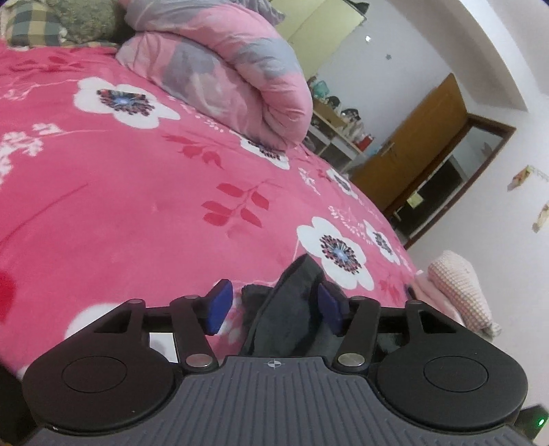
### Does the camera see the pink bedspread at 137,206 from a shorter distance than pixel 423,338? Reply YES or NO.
NO

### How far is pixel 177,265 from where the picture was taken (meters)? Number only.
0.254

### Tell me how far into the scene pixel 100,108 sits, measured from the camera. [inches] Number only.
13.7

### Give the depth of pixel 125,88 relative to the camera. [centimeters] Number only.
45.8

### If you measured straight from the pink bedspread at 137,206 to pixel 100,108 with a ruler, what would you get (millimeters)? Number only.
255

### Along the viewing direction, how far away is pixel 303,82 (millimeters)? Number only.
693

